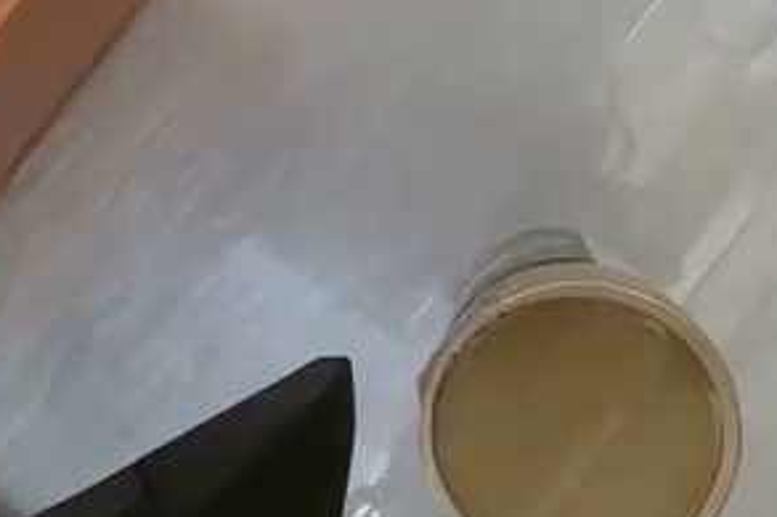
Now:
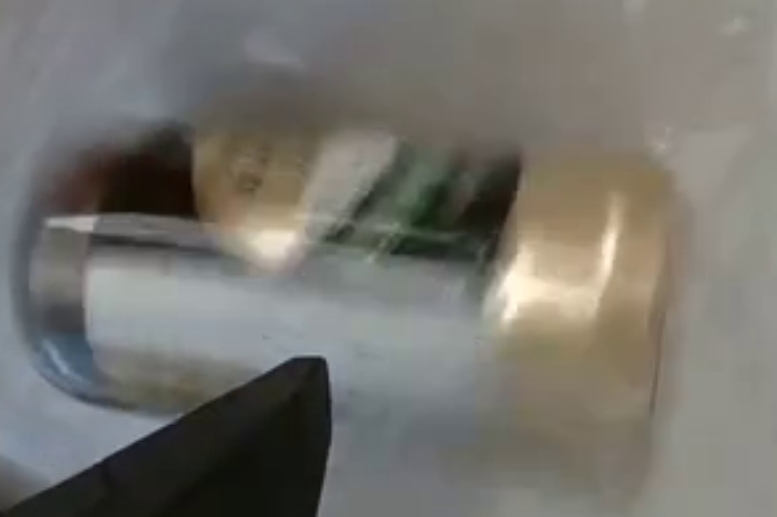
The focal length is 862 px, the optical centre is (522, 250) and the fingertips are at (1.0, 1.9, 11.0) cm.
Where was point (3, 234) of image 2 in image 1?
[122, 342]
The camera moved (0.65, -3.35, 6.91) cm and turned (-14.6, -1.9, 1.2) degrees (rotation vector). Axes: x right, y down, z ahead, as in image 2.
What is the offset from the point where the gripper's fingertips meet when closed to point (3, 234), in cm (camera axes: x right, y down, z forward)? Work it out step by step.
Match in image 1: (122, 342)
Lens distortion: small
With the camera's turn undone = (122, 342) rotated by (14.6, 1.9, -1.2) degrees = (154, 129)
Shift in x = 154 - 3 = 151 px
Pixels from centre = 154 - 522 = -368 px
Depth = (focal length * move right - pixels from centre * move ahead) / shift = (862 * 0.65 - (-368) * 6.91) / 151 = (560.3 - (-2542.88)) / 151 = 3103.18 / 151 = 20.6 cm
Right of the camera ≈ -12.6 cm
Down from the camera ≈ -0.4 cm
From the fingertips = (right, down, depth) - fingertips = (-12.6, -0.4, 20.6) - (1.0, 1.9, 11.0) = (-13.6, -2.3, 9.6) cm
If I closed now, would that point be between the fingertips? no
